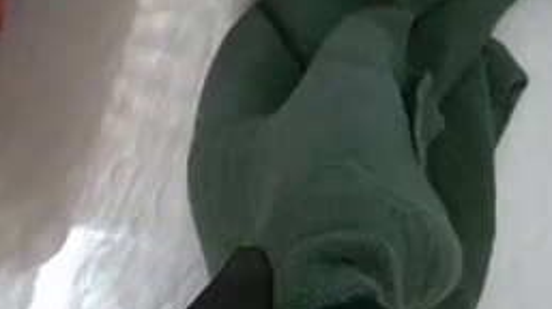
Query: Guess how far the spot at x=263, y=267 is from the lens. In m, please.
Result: 0.097 m
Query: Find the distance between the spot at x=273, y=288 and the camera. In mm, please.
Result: 91 mm
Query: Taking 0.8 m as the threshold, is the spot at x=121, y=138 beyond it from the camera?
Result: nope
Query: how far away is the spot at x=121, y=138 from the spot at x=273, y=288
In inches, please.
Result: 12.9 in
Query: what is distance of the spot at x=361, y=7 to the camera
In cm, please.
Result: 39.3 cm
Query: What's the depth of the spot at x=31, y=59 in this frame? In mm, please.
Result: 412 mm
